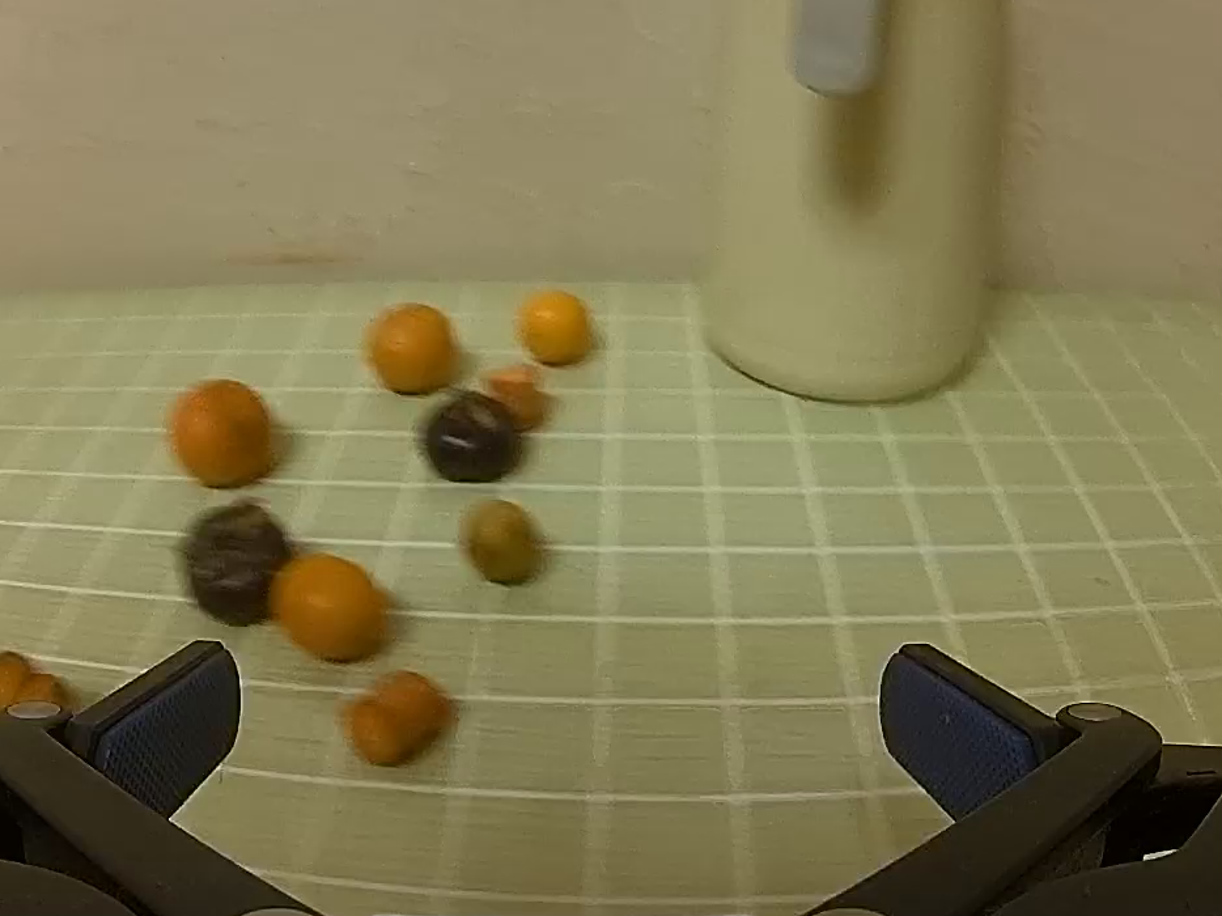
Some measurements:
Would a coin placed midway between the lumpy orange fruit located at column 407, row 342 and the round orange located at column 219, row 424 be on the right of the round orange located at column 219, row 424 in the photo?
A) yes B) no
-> A) yes
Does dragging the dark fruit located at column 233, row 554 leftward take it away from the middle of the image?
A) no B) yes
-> B) yes
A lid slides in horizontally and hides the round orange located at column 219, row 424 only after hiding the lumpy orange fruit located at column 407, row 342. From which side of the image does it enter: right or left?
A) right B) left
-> A) right
